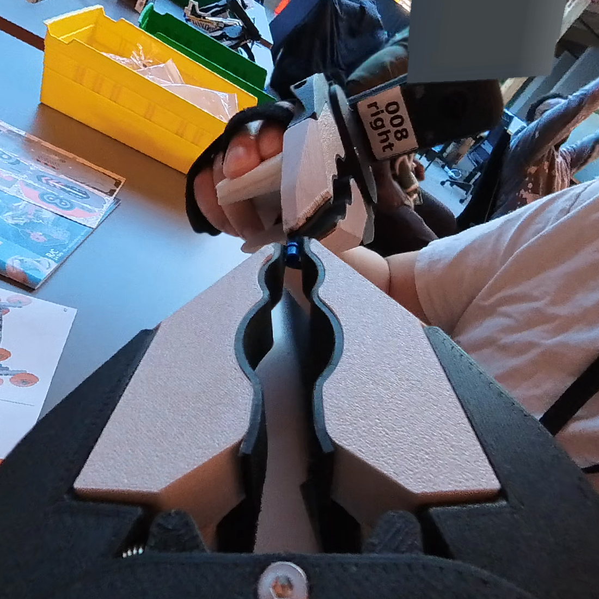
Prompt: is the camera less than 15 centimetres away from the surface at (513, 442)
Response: yes

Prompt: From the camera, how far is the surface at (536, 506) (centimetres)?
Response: 6.4 centimetres

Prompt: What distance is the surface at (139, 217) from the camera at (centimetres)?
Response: 51.1 centimetres

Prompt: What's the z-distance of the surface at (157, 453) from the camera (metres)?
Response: 0.071 metres

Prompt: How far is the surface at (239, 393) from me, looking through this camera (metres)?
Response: 0.081 metres

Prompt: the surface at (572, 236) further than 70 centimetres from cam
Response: no

